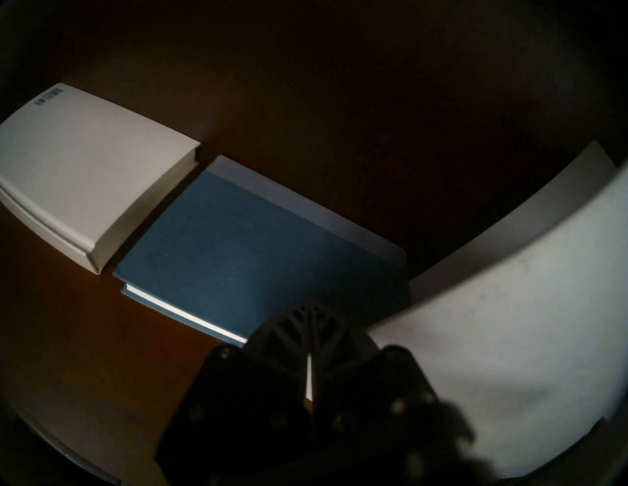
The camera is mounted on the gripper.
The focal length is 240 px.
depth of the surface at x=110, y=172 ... 179 mm
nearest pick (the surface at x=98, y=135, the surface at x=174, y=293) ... the surface at x=174, y=293
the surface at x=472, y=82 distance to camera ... 145 mm
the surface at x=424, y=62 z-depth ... 146 mm
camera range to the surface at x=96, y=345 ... 141 mm
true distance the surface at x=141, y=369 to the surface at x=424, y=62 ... 292 mm
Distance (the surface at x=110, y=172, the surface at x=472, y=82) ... 293 mm
